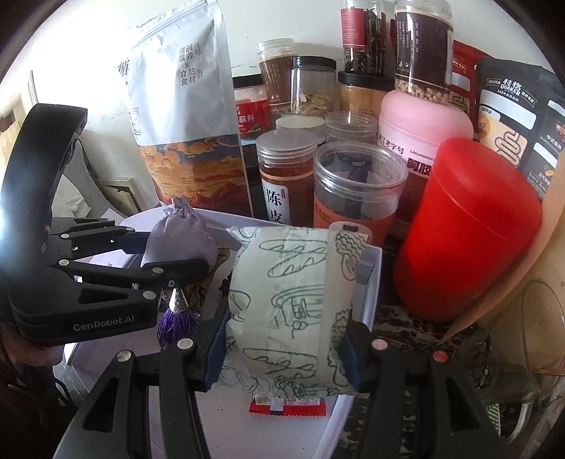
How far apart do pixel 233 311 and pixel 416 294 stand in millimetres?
164

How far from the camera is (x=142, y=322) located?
0.274 feet

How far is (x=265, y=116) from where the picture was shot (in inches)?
11.71

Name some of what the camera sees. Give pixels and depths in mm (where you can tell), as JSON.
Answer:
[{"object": "red canister", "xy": [466, 233], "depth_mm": 101}, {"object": "red-edged snack packet", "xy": [286, 407], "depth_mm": 133}, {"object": "black oat bag", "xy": [516, 117]}]

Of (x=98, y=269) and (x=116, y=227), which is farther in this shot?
(x=116, y=227)

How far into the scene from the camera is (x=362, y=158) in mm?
174

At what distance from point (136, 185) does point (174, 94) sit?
0.708 m

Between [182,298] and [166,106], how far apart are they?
0.579 ft

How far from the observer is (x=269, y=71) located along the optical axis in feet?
0.761

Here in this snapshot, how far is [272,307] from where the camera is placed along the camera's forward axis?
0.087m

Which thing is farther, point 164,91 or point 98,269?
point 164,91

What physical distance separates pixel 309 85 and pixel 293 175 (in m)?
0.140

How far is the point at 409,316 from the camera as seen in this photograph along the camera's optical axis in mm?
181

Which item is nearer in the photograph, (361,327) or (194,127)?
(361,327)

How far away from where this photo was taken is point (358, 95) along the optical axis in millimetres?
204

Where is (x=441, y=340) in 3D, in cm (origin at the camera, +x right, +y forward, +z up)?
(15.8, 15.4, -9.5)

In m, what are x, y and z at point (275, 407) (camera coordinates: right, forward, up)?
(-0.004, 0.133, -0.126)

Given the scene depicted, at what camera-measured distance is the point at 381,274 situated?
0.710ft
